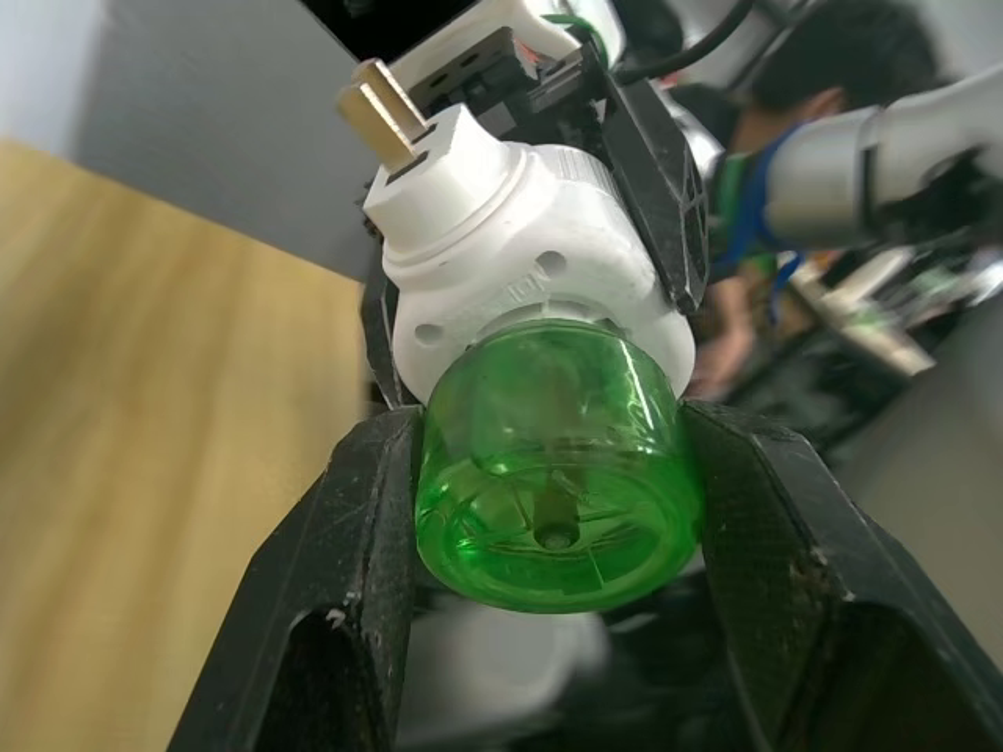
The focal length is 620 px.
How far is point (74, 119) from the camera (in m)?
0.617
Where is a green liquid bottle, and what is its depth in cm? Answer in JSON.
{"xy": [552, 467], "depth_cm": 8.4}
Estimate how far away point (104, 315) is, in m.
0.418
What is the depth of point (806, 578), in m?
0.061
